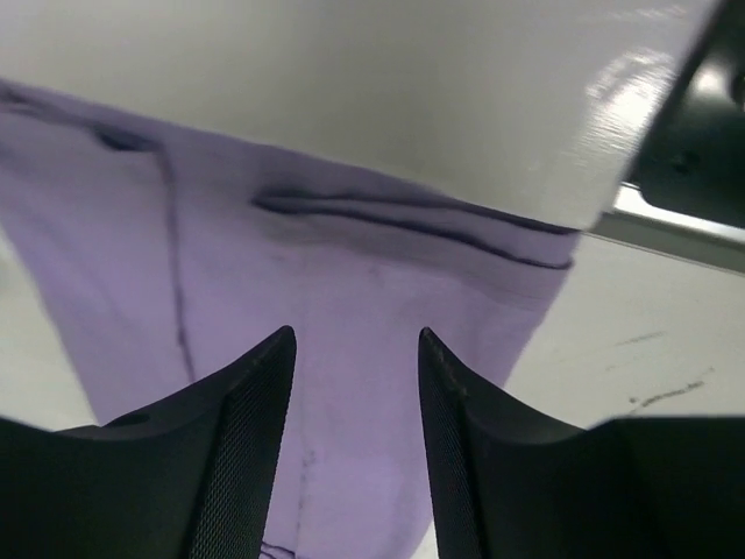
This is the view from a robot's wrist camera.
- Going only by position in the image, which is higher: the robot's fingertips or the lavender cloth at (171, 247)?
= the lavender cloth at (171, 247)
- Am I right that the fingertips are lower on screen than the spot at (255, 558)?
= no
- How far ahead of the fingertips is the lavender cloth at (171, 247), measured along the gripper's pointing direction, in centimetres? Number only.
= 6.6
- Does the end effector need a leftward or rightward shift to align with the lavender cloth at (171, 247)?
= left
